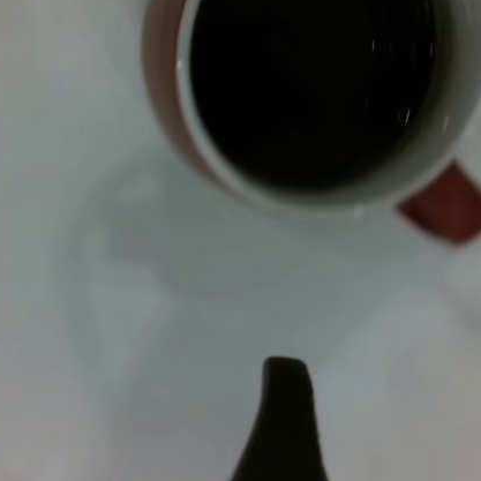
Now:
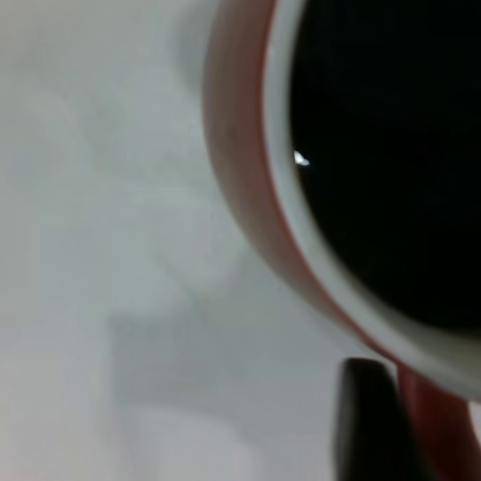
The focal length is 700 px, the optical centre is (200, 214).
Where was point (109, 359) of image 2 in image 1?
out of view
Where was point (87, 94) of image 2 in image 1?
out of view
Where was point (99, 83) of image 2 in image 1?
out of view
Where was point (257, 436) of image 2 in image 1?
out of view
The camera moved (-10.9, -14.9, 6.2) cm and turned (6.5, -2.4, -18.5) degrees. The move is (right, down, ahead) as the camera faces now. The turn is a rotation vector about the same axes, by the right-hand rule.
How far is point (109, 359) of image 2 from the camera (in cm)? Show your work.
Same point in image 1: out of view, so can't triangulate
Depth by eye ~ 21.2 cm
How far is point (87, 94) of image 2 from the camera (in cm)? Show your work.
Same point in image 1: out of view, so can't triangulate
Depth by eye ~ 20.0 cm
